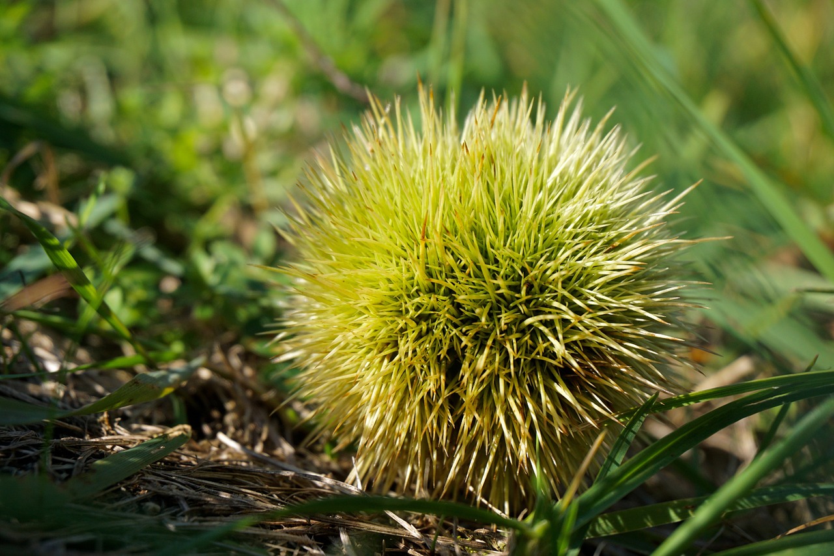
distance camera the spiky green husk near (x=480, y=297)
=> 12.9 cm
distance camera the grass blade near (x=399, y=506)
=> 11.3 cm
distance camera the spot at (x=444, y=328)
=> 13.1 cm
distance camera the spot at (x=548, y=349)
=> 13.0 cm
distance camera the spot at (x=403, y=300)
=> 13.1 cm
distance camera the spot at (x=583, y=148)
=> 13.9 cm
